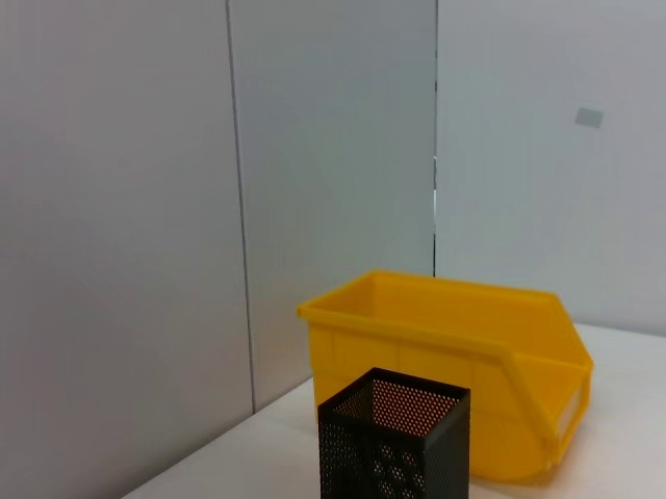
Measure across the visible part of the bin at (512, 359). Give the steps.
True span ≈ 23.9 cm
Opposite edges: (311, 359), (589, 395)
Span in the image = √((589 − 311)² + (395 − 359)²) = 280 px
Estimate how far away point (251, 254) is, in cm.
59.6
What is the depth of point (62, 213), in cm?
43.2
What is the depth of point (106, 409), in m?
0.48
